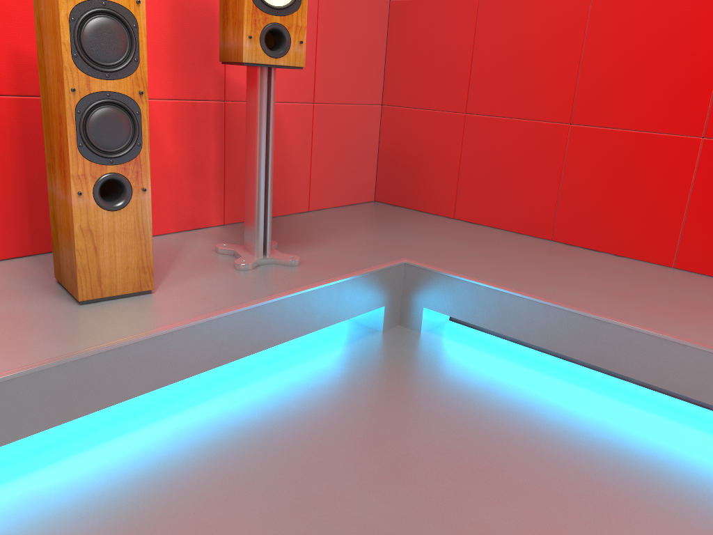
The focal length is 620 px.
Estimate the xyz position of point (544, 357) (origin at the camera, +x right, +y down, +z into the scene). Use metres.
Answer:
(0.65, 0.31, 2.13)

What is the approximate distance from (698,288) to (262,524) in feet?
5.65

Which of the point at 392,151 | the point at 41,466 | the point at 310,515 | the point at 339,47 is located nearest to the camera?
the point at 310,515

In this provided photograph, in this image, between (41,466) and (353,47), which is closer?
(41,466)

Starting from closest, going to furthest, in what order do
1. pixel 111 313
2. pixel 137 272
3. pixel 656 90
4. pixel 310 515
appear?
pixel 310 515 < pixel 111 313 < pixel 137 272 < pixel 656 90

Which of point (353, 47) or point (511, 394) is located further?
point (353, 47)

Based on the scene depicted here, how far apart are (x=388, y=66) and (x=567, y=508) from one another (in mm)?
2344

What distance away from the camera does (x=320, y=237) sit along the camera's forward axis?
2485 mm

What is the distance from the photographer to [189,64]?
89.4 inches

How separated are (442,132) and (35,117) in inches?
69.5

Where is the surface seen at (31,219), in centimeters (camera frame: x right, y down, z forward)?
(-104, -15, 198)

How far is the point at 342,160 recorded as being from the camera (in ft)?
9.98

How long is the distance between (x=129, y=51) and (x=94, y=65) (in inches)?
3.8

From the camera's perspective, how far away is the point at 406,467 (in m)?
1.46

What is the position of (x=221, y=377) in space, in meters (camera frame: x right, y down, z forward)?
(-0.40, 0.33, 1.82)

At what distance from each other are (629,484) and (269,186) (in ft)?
4.39

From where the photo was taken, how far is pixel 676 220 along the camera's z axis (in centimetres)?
236

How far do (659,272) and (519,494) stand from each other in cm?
132

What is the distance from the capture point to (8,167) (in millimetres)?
1885

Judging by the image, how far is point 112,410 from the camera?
161cm

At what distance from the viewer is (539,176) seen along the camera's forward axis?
2689 mm

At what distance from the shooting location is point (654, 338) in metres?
1.72

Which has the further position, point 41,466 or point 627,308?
point 627,308
